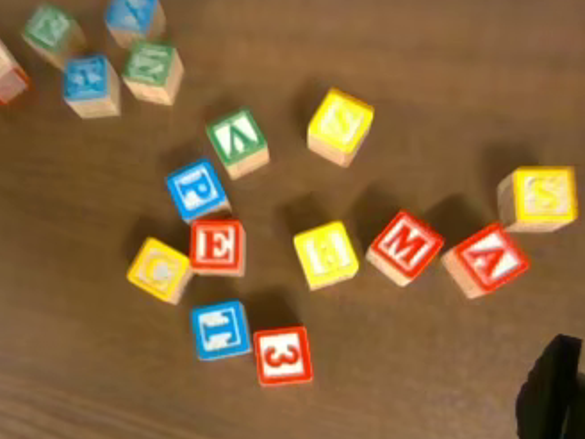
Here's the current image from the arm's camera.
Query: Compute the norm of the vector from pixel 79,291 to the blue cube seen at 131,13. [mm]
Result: approximately 197 millimetres
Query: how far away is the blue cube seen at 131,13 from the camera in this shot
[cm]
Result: approximately 38.8 centimetres
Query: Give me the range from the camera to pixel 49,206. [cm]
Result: approximately 39.2 centimetres
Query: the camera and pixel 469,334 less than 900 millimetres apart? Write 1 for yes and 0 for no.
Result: 1
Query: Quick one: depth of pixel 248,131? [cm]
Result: approximately 37.0 centimetres
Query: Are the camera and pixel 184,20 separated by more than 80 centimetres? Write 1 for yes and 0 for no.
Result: 0
